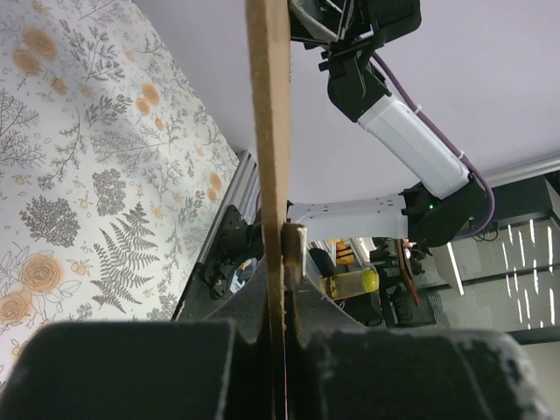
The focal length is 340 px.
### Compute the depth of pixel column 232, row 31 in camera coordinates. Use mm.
690 millimeters

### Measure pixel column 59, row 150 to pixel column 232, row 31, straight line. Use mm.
437 millimeters

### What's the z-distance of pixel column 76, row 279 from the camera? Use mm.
383 millimeters

